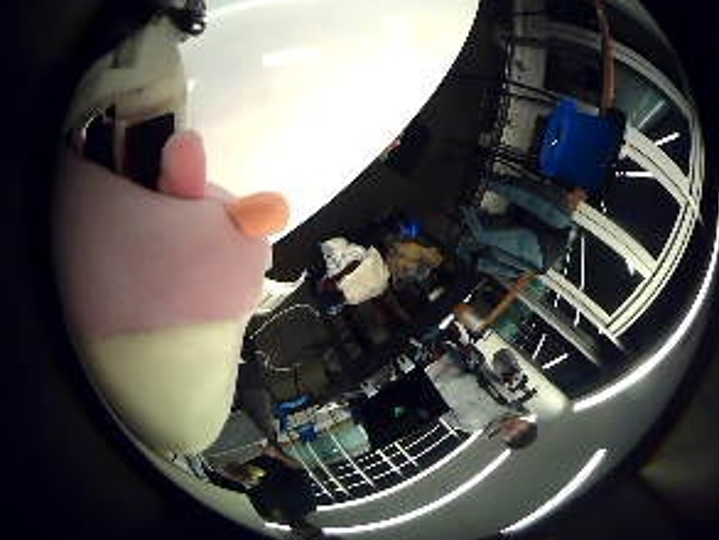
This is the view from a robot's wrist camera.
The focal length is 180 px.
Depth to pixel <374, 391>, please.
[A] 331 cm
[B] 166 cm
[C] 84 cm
[C]

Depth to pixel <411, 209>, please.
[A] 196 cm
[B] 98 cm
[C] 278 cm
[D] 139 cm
[D]

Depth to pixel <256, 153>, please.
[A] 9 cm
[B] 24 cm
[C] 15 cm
[C]

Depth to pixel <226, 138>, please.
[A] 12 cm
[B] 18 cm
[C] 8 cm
[A]

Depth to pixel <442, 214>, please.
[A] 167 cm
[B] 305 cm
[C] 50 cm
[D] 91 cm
[A]

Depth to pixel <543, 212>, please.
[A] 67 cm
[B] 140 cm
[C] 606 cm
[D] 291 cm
[A]

